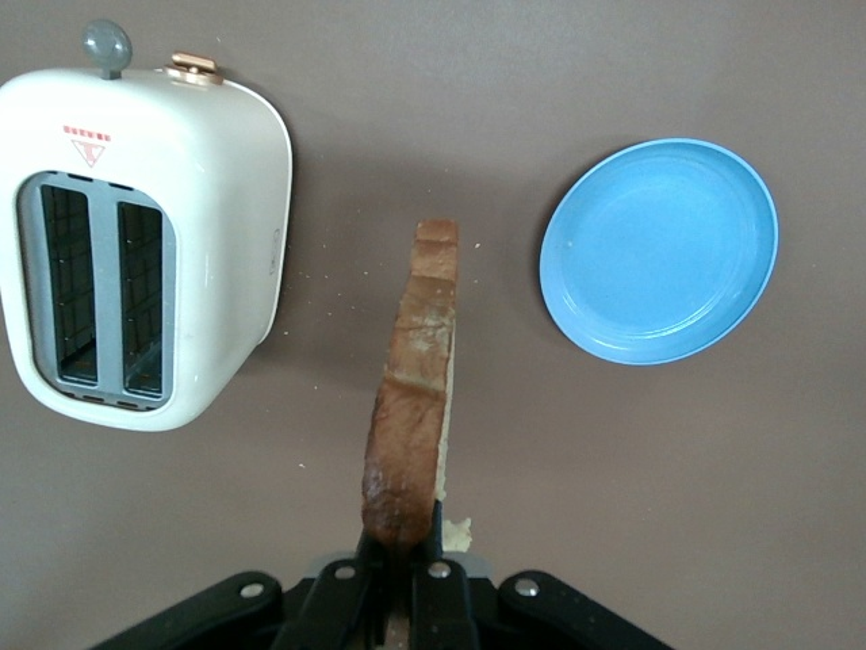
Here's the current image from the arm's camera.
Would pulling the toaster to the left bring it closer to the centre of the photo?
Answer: no
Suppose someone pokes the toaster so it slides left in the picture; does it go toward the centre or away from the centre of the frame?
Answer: away from the centre
